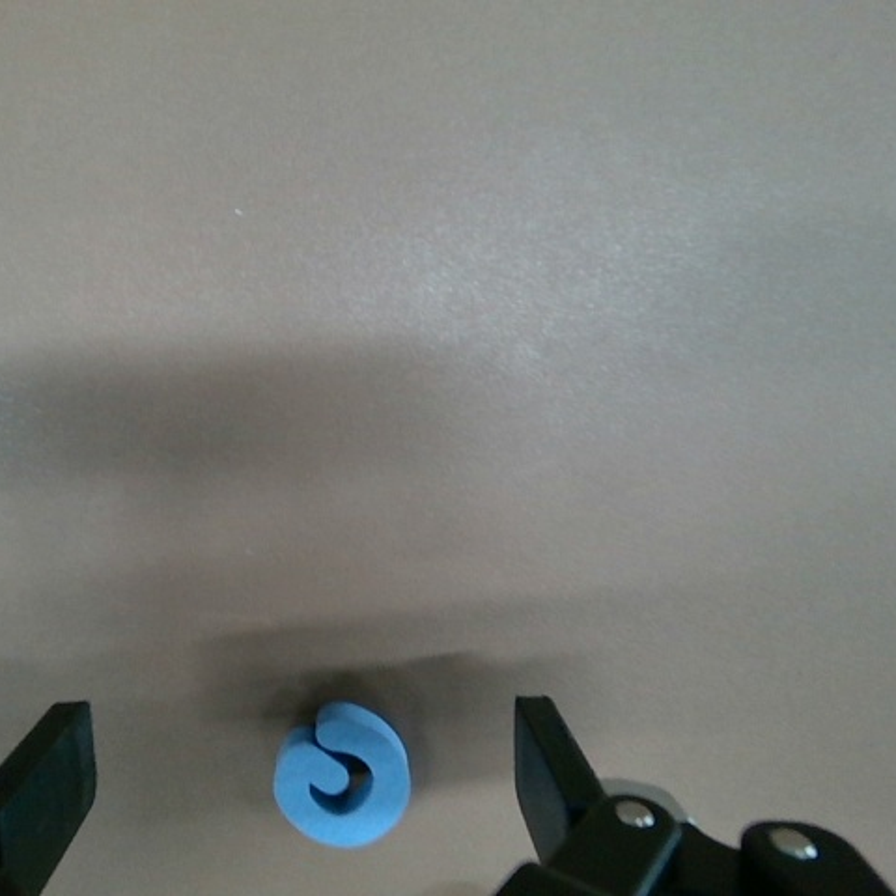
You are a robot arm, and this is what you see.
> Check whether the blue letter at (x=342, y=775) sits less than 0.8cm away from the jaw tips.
no
